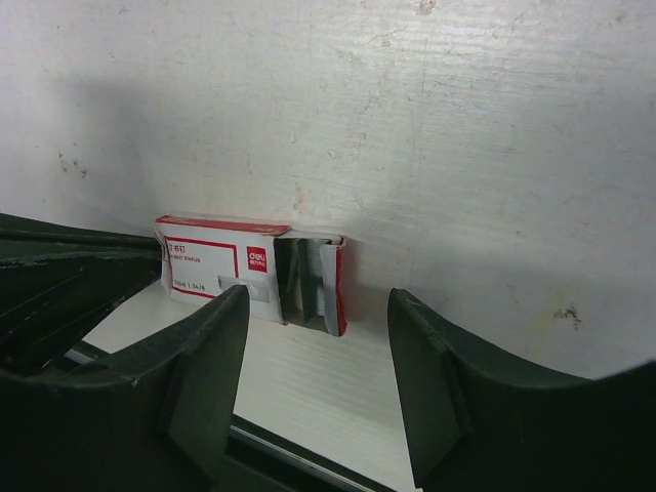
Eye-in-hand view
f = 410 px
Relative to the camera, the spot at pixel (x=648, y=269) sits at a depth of 11 cm.
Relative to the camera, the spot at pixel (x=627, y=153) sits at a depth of 11 cm.
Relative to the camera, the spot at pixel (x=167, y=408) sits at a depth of 7 cm.
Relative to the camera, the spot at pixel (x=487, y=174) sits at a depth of 13 cm.
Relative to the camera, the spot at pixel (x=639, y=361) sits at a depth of 12 cm.
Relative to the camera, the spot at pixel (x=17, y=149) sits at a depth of 23 cm.
